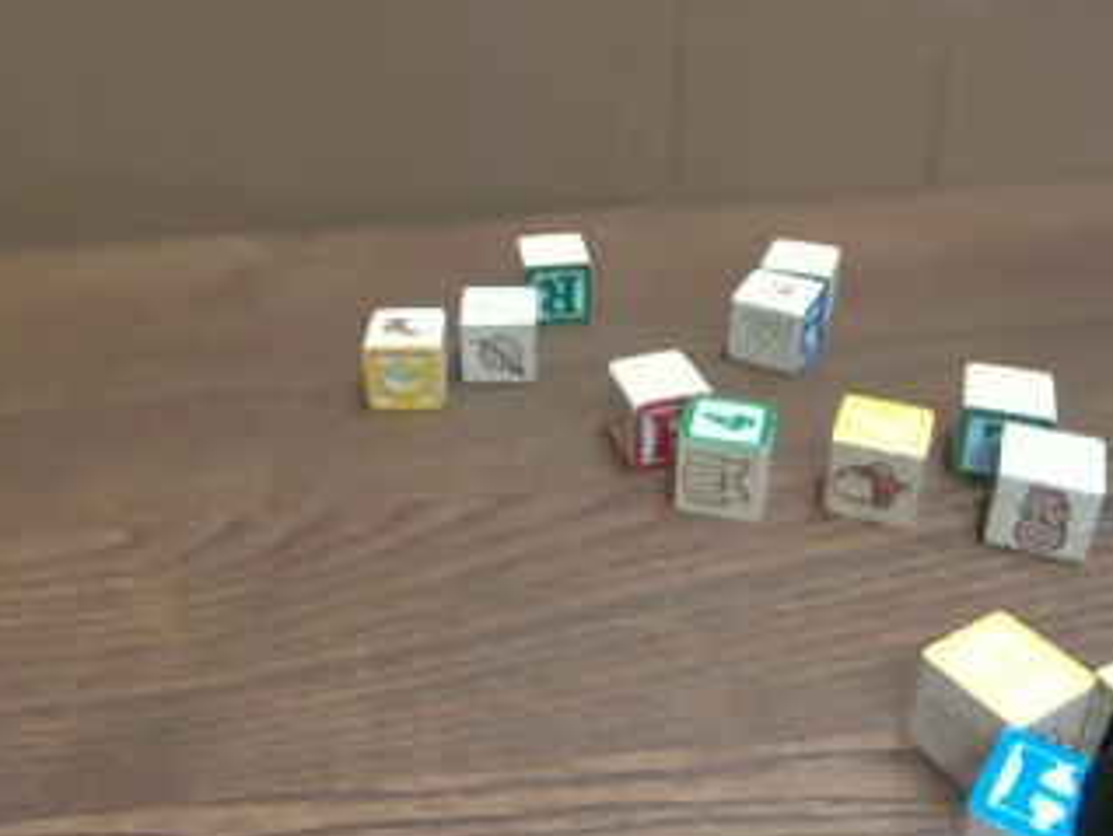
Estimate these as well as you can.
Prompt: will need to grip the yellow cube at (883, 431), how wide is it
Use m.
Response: 0.030 m

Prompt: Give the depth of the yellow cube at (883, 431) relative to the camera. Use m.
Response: 0.376 m

